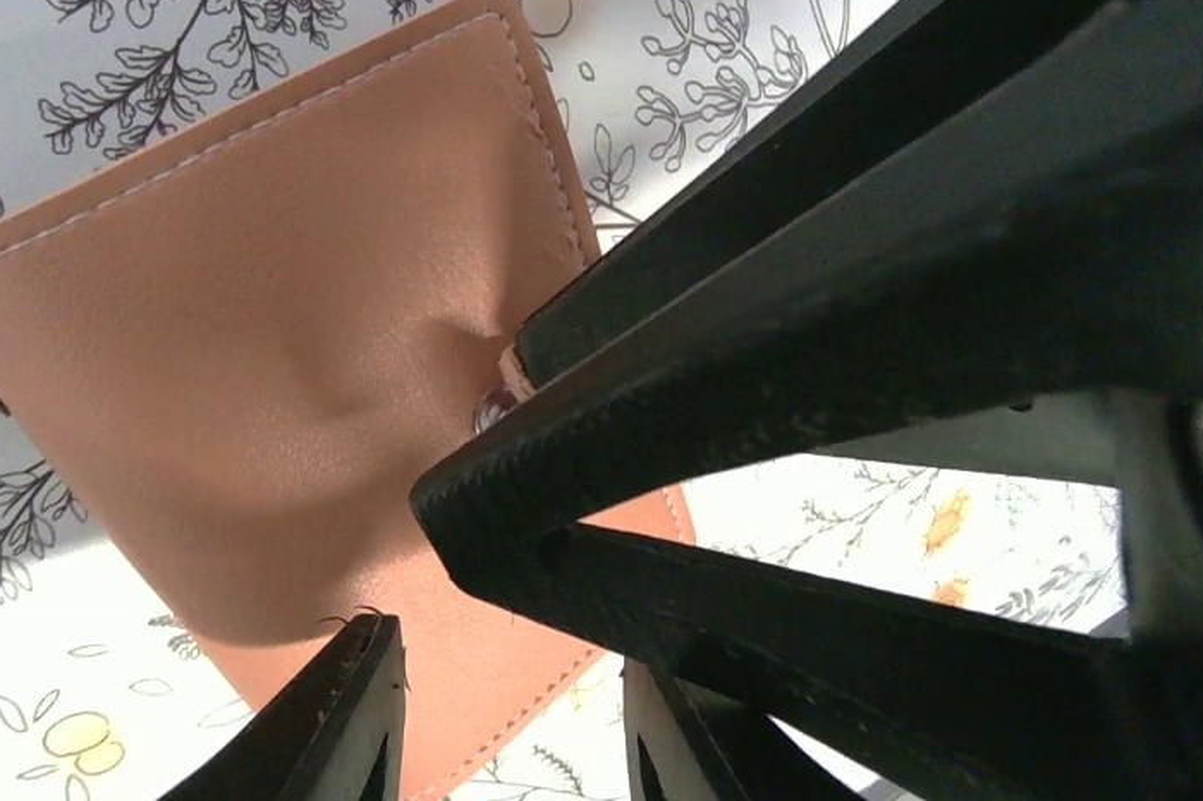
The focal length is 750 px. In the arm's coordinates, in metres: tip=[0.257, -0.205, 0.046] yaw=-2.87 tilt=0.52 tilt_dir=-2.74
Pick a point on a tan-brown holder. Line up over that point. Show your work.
Tan-brown holder: pixel (234, 320)
Spot straight below the gripper: (403, 517)
Gap right in the picture ≈ -0.024 m
Gap up in the picture ≈ 0.044 m
Picture right, in the arm's axes = (cos(yaw), sin(yaw)) = (cos(-2.87), sin(-2.87)) = (-0.963, -0.268)
Picture up, in the arm's axes = (-sin(yaw), cos(yaw)) = (0.268, -0.963)
Move = gap right × picture right + gap up × picture up = -0.024 × (-0.963, -0.268) + 0.044 × (0.268, -0.963) = (0.035, -0.036) m
New position = tip + move = (0.257, -0.205) + (0.035, -0.036) = (0.292, -0.241) m
Distance to move = √(0.035² + (-0.036)²) = 0.050 m
Lined up before moving (within 0.02 m)? 0.050 ≥ 0.02, so no
